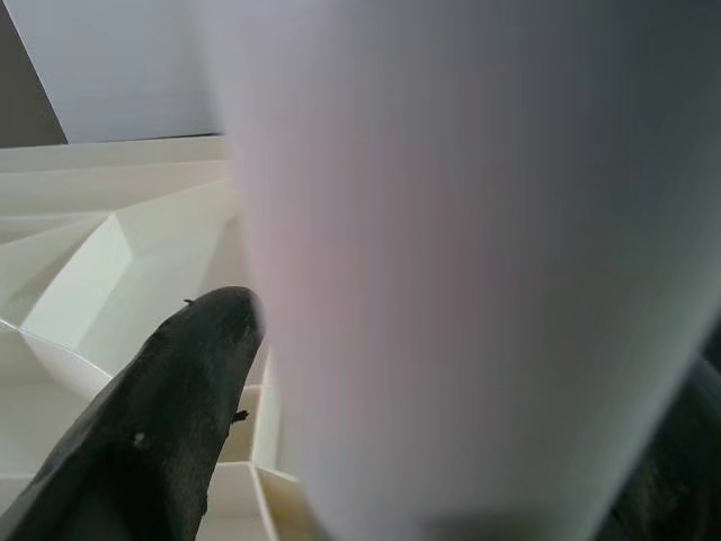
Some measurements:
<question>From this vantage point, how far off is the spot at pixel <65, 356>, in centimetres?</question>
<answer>21.3 centimetres.</answer>
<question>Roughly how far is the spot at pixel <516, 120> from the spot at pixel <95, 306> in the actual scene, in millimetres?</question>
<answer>265 millimetres.</answer>
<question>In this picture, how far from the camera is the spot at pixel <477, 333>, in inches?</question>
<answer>2.2 inches.</answer>
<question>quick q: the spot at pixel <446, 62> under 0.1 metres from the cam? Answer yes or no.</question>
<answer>Yes.</answer>
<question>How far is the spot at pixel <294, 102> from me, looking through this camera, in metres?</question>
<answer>0.064 metres.</answer>
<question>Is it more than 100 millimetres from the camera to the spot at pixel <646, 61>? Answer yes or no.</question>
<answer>No.</answer>
